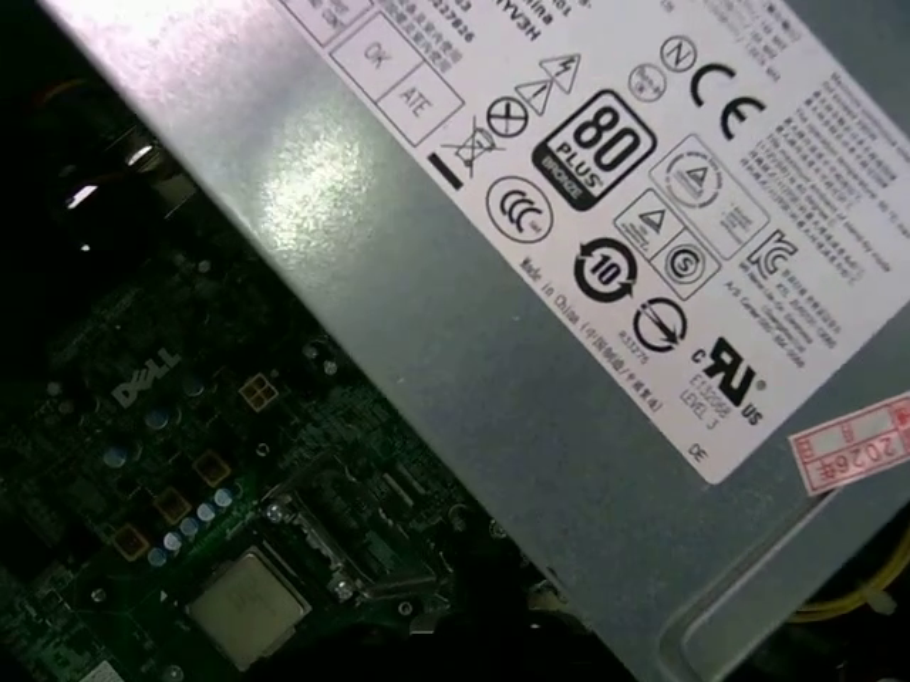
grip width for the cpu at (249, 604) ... 3.3 cm
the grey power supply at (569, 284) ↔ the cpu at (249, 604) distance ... 18.0 cm
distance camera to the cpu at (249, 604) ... 19.0 cm
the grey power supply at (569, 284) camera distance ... 6.0 cm
